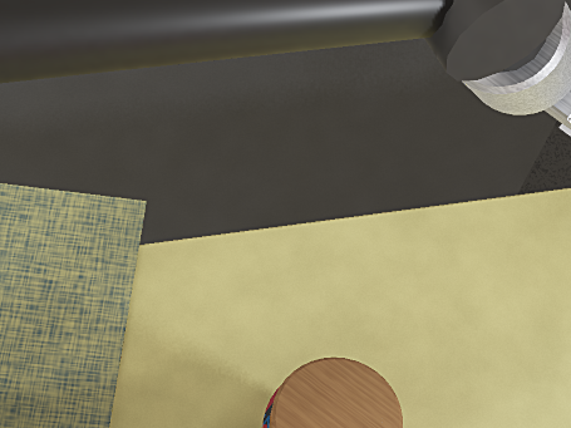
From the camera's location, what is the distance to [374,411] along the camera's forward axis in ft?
1.933

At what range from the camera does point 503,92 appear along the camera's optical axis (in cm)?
55.0

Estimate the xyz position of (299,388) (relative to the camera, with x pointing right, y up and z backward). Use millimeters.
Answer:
(7, -89, -591)

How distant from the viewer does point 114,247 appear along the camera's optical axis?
2.428 feet

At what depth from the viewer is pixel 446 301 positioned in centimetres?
74.6

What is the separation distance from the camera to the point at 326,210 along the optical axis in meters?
1.321

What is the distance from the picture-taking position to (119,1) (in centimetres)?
39.0

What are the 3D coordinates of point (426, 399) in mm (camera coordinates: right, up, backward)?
(87, -115, -712)

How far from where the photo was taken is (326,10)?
43.1 cm

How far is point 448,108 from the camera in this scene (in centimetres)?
118.0

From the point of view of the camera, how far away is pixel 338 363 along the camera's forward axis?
60.0 cm
